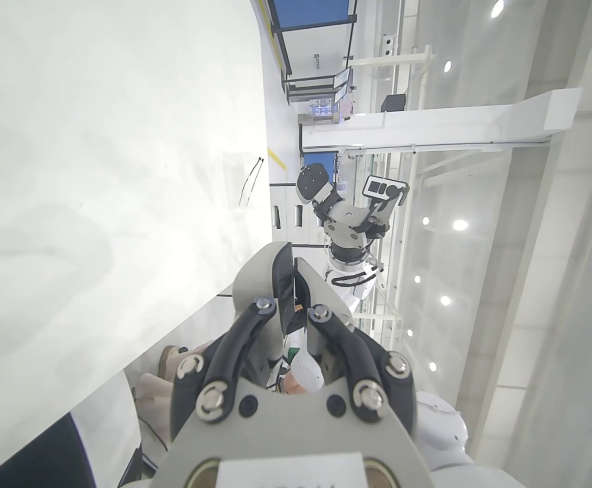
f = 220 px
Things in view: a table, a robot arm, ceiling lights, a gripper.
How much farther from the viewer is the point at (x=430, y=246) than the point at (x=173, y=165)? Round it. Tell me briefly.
By about 3.7 m.

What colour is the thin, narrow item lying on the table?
It is black.

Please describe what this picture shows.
A sideways view past a gripper's fingers shows a pale tabletop with a thin dark item on it, and a robot arm beyond it in a brightly lit indoor space.

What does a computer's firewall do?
It monitors network traffic and blocks connections that its rules do not allow.

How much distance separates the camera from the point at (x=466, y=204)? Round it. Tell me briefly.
About 3.2 m from the camera.

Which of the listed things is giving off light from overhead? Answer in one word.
Lights

